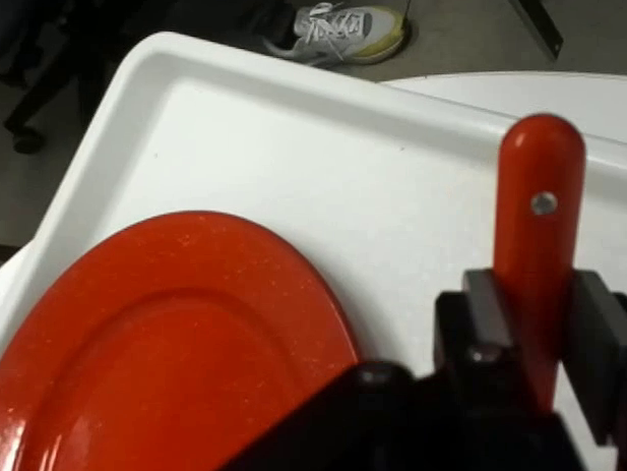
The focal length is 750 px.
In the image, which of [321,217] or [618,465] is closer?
[618,465]

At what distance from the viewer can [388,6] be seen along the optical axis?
4.627 ft

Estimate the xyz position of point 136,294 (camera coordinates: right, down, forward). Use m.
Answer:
(-0.088, 0.030, 0.385)

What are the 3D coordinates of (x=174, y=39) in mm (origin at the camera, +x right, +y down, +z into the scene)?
(-75, -107, 416)

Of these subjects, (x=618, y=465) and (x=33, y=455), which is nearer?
(x=618, y=465)

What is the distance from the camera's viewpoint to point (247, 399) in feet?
1.114

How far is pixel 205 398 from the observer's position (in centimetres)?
35.3

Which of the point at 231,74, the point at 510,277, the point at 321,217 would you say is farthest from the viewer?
the point at 231,74

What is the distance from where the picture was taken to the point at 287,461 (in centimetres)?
10.0

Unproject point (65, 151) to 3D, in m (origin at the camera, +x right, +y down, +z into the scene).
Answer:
(-0.532, -0.183, 1.681)

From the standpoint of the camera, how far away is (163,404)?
36.8cm

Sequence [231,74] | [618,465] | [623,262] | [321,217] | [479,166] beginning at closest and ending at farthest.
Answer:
[618,465], [623,262], [479,166], [321,217], [231,74]

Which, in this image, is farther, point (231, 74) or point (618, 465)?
point (231, 74)

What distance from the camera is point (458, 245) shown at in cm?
30.8

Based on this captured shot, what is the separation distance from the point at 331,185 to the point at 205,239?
6.5 centimetres

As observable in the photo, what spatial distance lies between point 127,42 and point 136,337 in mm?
1355

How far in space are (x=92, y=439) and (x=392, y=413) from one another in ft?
1.025

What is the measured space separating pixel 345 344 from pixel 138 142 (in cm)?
20.5

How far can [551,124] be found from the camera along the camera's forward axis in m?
0.142

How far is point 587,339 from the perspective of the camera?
141mm

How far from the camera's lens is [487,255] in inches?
11.79

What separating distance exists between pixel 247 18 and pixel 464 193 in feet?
3.403

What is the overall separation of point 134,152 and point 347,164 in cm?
14.6
